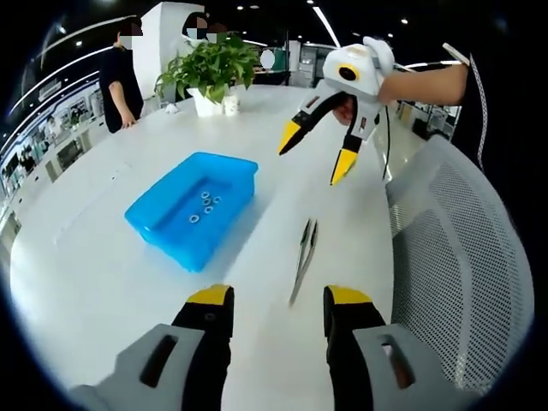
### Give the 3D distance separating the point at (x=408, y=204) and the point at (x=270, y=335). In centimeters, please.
Roughly 30.8 centimeters in a straight line.

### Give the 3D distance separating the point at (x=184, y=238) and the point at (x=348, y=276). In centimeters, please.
Roughly 20.9 centimeters in a straight line.

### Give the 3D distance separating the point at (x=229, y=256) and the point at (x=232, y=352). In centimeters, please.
Roughly 11.0 centimeters in a straight line.

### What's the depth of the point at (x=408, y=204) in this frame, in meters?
I'd estimate 0.269 meters.

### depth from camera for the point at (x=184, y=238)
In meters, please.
0.210 meters from the camera.

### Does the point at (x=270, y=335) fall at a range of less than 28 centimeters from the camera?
Yes

